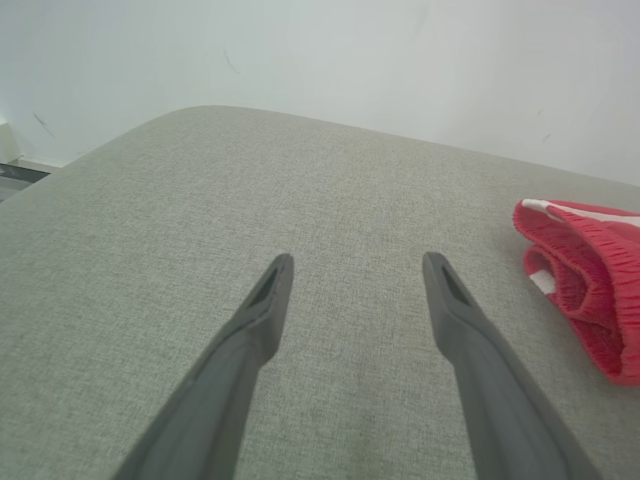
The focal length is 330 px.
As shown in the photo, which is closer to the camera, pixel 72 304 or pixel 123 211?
pixel 72 304

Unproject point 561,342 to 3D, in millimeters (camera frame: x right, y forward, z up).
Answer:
(147, 177, -63)

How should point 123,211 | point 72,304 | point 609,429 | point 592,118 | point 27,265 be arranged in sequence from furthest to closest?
point 592,118, point 123,211, point 27,265, point 72,304, point 609,429

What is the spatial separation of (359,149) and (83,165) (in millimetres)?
273

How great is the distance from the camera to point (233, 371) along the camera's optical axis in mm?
69

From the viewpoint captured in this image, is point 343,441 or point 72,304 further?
point 72,304

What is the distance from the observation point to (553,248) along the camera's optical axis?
184 mm

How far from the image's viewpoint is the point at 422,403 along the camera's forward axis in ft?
0.512

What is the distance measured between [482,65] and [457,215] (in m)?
0.393

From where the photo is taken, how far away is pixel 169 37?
59.6 cm

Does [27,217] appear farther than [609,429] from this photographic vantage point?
Yes

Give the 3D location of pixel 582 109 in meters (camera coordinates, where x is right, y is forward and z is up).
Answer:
(0.451, 0.504, 0.227)

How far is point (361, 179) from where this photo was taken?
302mm

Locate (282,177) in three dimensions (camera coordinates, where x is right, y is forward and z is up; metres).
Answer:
(-0.033, 0.299, 0.057)

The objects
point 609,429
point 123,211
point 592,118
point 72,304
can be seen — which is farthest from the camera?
point 592,118

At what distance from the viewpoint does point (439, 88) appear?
544 millimetres

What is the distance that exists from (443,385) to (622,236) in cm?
13.0

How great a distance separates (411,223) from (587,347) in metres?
0.142

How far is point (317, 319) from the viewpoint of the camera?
188 mm

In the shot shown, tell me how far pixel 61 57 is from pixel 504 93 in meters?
0.833

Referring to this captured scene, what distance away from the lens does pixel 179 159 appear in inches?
12.72

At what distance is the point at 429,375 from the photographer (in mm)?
165

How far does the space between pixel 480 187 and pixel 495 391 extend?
291 millimetres
